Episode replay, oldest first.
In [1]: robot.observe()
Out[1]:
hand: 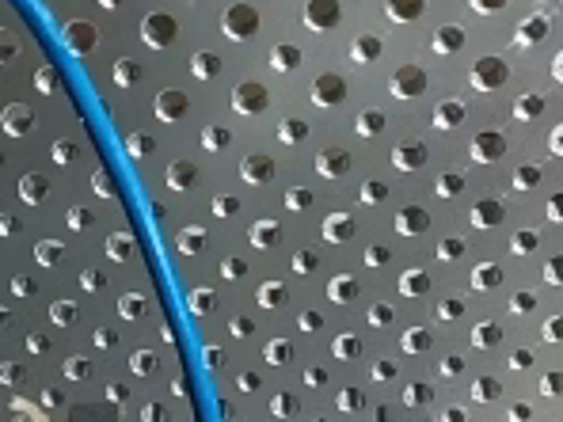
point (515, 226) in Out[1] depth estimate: 314 mm
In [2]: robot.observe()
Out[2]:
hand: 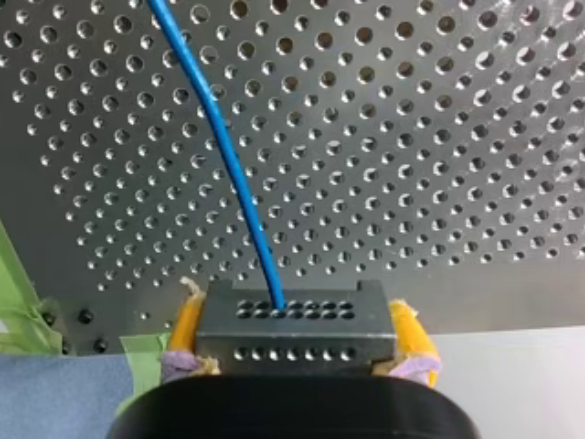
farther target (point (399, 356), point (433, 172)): point (433, 172)
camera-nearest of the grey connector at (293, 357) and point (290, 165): the grey connector at (293, 357)
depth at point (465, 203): 334 mm
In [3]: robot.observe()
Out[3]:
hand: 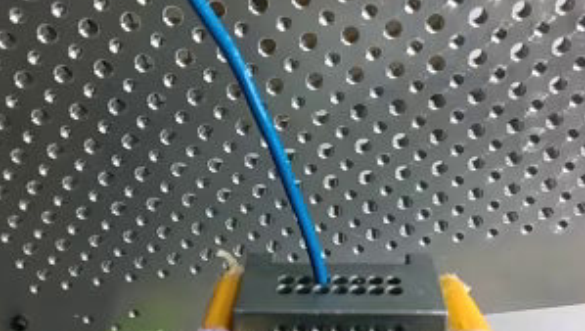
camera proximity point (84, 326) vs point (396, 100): point (396, 100)
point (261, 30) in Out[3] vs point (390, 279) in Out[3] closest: point (390, 279) in Out[3]
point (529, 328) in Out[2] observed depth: 389 mm
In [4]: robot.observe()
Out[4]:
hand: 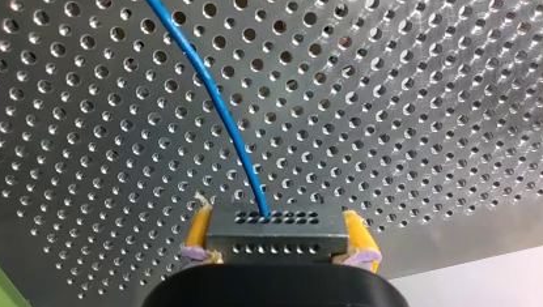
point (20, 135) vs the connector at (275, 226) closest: the connector at (275, 226)
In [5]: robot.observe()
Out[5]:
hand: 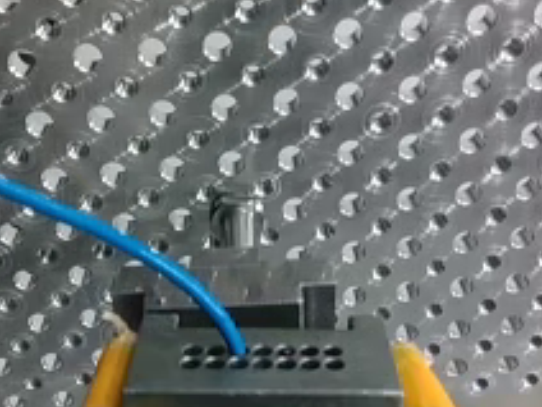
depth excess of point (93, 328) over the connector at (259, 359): 172 mm
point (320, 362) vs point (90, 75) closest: point (320, 362)
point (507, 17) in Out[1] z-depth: 286 mm
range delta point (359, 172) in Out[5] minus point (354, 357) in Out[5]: 142 mm
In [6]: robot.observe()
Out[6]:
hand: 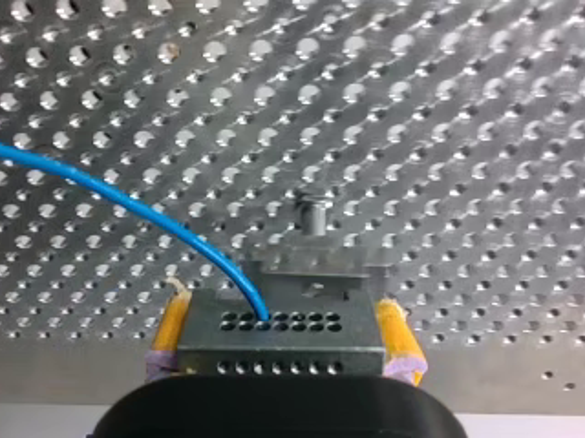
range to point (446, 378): 338 mm
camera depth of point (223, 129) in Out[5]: 251 mm
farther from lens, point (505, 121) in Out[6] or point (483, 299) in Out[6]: point (483, 299) in Out[6]
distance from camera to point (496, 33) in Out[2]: 278 mm
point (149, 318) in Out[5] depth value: 128 mm
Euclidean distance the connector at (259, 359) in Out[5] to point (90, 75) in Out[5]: 149 mm
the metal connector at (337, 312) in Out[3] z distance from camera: 108 mm
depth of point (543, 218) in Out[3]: 335 mm
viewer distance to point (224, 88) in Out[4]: 274 mm
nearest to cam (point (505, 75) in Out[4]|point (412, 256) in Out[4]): point (505, 75) in Out[4]
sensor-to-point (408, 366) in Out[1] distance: 336 mm
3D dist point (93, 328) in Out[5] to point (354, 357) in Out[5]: 190 mm
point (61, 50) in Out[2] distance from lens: 291 mm
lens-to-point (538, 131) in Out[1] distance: 301 mm
